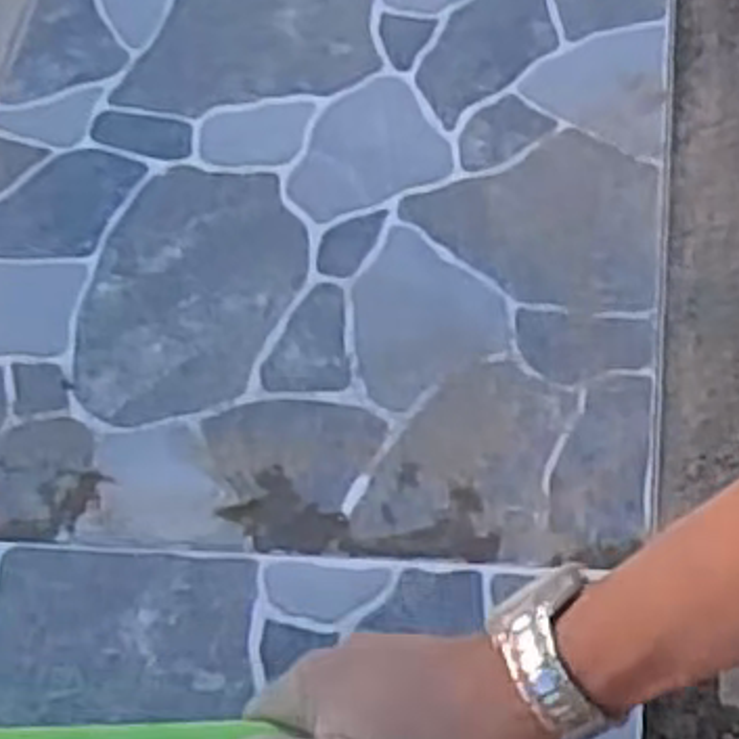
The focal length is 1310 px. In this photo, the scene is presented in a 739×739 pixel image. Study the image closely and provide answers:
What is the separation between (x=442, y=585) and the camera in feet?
1.981

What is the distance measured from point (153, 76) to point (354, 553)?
0.345m

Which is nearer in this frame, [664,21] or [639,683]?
[639,683]

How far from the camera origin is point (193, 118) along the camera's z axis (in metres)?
0.789

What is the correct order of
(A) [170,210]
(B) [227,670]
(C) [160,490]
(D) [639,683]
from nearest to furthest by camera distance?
(D) [639,683]
(B) [227,670]
(C) [160,490]
(A) [170,210]

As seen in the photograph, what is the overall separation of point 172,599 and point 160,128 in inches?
11.80

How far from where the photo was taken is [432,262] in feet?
2.322

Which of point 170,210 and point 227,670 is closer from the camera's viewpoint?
point 227,670

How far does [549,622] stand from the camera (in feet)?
1.468

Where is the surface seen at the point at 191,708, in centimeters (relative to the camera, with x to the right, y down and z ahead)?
(-7.9, 15.2, 58.7)

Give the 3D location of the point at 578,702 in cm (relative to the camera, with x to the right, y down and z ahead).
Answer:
(7.1, 11.4, 43.6)

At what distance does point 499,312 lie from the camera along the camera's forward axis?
26.88 inches

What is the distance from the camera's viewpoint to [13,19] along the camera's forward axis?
2.795 feet

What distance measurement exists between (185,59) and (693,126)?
0.306 metres

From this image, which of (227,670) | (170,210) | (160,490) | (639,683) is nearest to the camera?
(639,683)

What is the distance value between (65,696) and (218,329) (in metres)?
0.205

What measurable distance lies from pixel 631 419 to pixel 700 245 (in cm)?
11.9

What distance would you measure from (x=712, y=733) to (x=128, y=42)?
53.7 cm

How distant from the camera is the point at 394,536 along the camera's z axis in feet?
2.038

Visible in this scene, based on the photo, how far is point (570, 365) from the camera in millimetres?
661

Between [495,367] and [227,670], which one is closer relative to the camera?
[227,670]

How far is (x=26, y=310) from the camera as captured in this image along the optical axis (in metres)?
0.727

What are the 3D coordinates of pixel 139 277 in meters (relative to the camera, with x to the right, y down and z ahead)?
(-0.123, -0.049, 0.732)
